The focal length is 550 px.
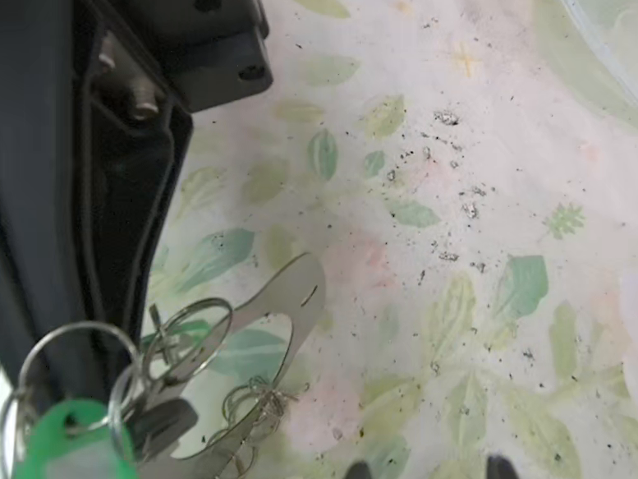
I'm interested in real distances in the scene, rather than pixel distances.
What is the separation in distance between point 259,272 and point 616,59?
0.347 metres

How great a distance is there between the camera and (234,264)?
12.60 inches

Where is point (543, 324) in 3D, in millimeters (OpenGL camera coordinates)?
(137, -48, -323)

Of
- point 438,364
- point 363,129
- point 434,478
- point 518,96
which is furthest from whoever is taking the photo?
point 518,96

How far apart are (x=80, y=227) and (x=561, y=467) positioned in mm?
274

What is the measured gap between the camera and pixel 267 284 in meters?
0.318

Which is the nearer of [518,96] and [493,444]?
[493,444]

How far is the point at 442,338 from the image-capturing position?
1.028ft

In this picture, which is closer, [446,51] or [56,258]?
[56,258]

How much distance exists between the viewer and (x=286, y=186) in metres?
0.343

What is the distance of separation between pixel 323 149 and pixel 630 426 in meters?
0.240

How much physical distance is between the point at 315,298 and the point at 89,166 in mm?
210

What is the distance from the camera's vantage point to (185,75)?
5.98 inches

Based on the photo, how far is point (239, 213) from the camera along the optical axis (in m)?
0.332

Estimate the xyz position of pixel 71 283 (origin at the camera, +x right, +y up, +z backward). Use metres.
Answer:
(-0.042, -0.006, -0.110)

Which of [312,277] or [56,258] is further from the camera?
[312,277]

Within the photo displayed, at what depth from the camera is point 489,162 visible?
0.367 metres

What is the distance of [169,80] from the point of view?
0.499 ft

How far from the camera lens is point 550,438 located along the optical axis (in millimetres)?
296

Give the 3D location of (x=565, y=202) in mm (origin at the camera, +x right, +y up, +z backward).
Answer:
(173, 23, -360)

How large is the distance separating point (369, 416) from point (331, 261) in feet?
0.266

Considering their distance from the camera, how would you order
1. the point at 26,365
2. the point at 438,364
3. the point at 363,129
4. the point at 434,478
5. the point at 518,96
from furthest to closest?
1. the point at 518,96
2. the point at 363,129
3. the point at 438,364
4. the point at 434,478
5. the point at 26,365

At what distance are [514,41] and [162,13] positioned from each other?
360 millimetres
